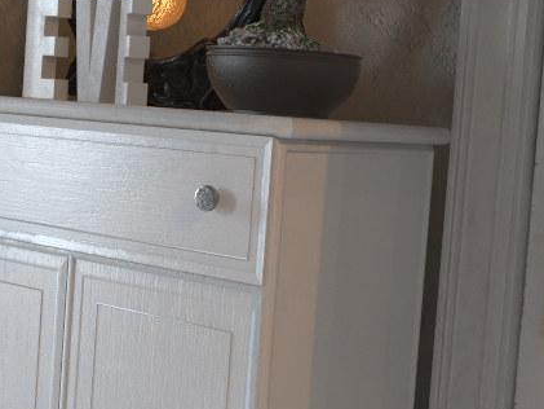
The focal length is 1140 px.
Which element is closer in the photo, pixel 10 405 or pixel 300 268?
pixel 300 268

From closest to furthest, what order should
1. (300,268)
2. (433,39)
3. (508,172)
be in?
(300,268) < (508,172) < (433,39)

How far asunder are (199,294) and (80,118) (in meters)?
0.26

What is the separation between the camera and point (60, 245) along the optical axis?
53.8 inches

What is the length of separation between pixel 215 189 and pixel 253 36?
8.7 inches

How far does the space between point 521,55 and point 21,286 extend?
0.68 metres

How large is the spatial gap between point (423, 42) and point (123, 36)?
415 mm

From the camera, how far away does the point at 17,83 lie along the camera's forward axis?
173 centimetres

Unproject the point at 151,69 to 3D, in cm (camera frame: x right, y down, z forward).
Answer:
(-17, -19, 157)

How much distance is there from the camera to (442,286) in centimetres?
148

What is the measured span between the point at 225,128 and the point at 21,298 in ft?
1.28

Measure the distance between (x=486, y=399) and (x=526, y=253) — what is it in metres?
0.19

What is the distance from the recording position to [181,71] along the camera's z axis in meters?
1.53

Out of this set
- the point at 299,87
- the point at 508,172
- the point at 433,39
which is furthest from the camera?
the point at 433,39

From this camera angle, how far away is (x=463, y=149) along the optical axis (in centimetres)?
146

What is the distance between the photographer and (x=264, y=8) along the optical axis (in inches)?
54.9

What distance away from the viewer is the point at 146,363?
130 centimetres

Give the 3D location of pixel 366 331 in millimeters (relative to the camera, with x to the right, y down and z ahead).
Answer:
(111, 151, 1370)

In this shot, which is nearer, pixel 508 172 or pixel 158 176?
pixel 158 176

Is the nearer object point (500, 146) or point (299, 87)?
point (299, 87)

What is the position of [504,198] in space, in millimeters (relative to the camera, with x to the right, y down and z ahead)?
(287, -8, 1435)

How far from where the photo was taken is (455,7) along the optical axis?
152 cm

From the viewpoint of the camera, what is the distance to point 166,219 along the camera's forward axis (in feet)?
4.18
